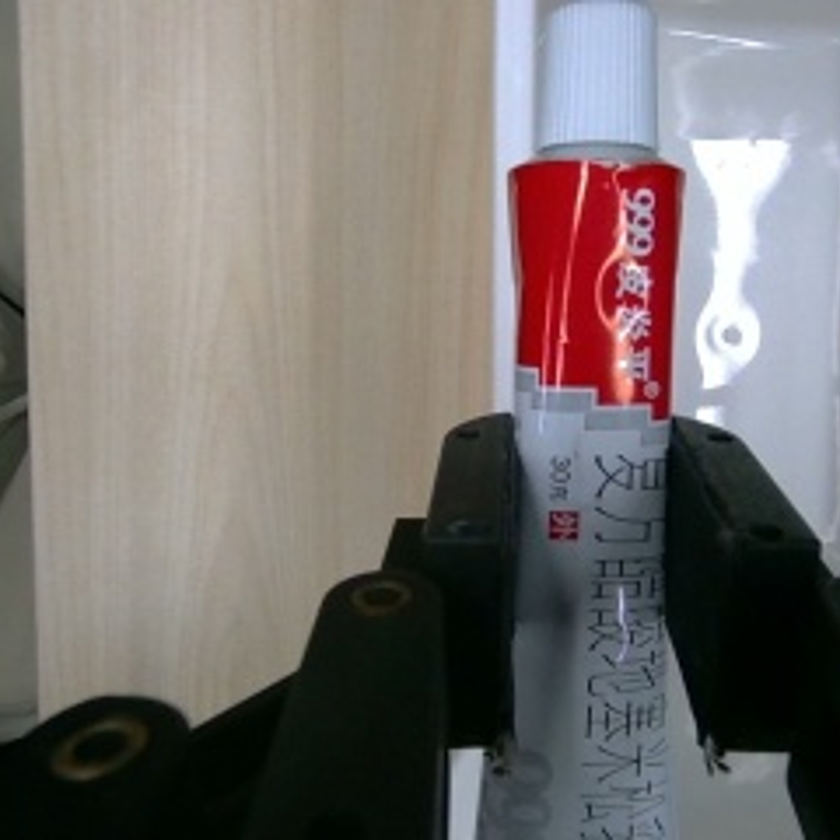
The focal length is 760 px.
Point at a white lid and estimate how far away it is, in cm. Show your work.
Location: (610, 106)
Edges: (544, 75), (652, 75)
Apparent size = 652 - 544 = 108 px
Real size ≈ 1.3 cm
Depth = focal length · real size / apparent size = 760 · 1.3 / 108 = 9.1 cm
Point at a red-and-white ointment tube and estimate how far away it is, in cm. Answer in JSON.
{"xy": [579, 782], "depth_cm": 9.2}
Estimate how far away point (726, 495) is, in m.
0.082
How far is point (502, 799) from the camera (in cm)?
9.3
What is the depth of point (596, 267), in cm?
9.0
